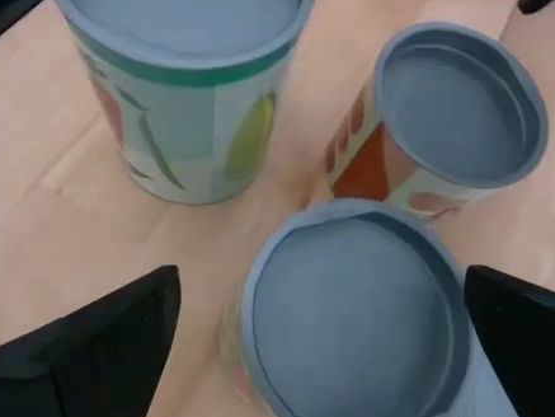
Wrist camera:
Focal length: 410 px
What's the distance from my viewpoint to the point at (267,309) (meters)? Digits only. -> 0.102
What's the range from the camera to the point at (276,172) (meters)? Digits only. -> 0.180
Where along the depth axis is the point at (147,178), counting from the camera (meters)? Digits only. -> 0.151
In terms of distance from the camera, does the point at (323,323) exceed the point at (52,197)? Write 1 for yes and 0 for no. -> 0
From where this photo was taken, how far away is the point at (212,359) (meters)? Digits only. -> 0.149
